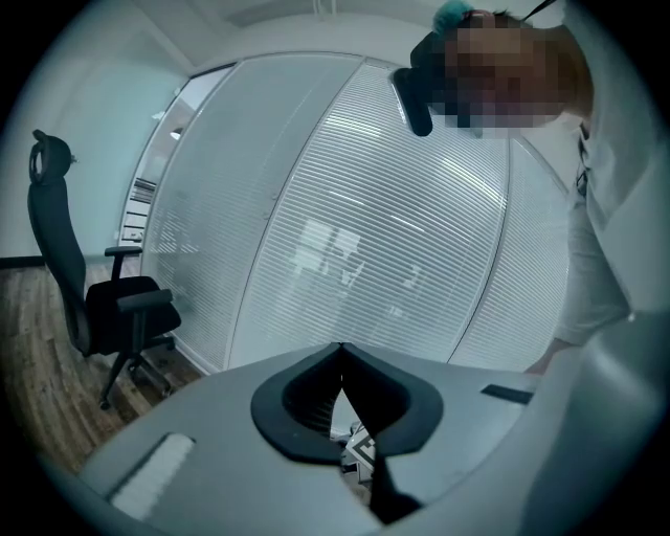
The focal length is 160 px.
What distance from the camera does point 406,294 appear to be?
0.666 metres

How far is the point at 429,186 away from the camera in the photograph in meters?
0.630

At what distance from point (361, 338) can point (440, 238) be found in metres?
0.590

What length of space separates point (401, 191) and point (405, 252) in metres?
0.283

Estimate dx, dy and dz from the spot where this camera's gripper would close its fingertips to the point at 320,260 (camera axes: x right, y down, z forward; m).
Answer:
(-0.075, -0.085, 0.582)

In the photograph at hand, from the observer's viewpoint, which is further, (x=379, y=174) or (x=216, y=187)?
(x=216, y=187)

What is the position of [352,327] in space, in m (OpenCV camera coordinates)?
(0.075, 0.275, 0.693)

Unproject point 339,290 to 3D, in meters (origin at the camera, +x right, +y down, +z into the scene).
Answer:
(0.017, 0.104, 0.691)

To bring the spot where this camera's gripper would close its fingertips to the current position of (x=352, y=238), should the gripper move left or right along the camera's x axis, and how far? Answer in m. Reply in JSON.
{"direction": "right", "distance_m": 0.063}

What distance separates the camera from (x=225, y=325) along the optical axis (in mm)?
745

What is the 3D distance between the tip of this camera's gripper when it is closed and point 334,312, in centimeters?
60.8

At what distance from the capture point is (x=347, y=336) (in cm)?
69.5

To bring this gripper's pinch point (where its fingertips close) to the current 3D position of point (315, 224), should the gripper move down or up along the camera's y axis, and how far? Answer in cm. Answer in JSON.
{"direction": "up", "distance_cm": 24.4}

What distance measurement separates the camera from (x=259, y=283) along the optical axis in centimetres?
72.4

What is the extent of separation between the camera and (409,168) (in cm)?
63.2

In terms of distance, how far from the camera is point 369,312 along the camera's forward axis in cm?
68.4

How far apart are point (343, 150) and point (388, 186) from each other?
28.1cm

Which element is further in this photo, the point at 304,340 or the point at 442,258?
the point at 304,340

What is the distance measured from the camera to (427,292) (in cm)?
65.8

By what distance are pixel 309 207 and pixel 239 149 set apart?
0.585 metres

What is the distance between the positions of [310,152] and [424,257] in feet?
2.405

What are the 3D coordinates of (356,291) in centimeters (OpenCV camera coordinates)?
(9.0, 10.8, 68.5)

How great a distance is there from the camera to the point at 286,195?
0.688m

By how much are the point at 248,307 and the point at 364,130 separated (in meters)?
1.074
